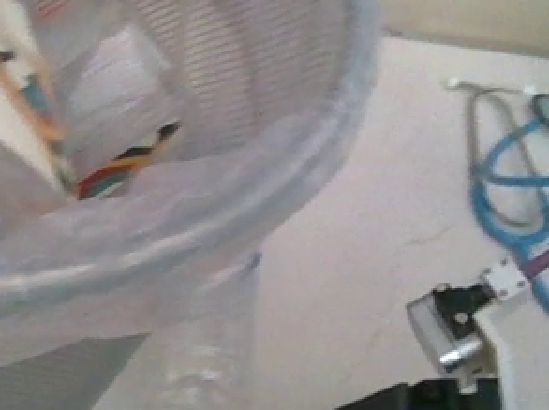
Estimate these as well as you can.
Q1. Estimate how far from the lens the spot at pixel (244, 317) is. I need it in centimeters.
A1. 47.4

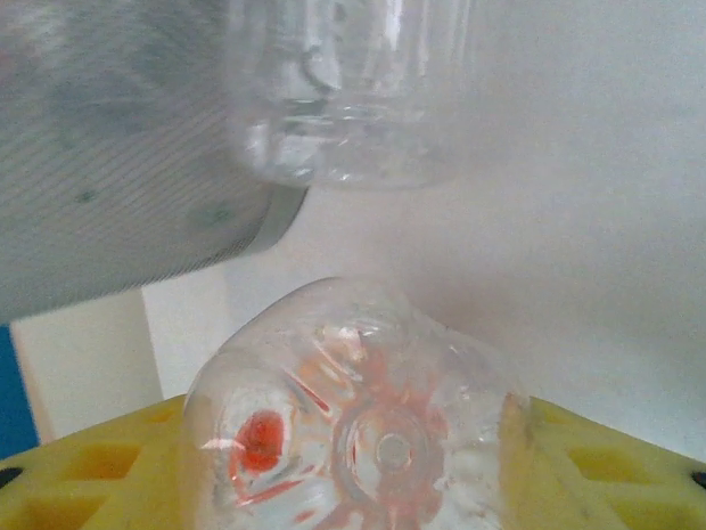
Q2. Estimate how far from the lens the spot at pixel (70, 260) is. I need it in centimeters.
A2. 14.9

